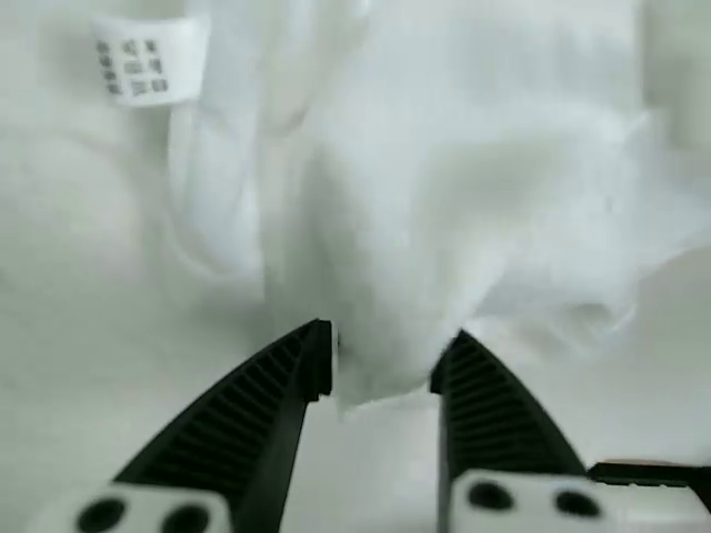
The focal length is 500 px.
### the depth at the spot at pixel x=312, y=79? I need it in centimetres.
11.6 centimetres

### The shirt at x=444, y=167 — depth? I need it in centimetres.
13.0 centimetres

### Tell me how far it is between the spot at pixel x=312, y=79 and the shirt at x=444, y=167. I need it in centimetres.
4.0 centimetres

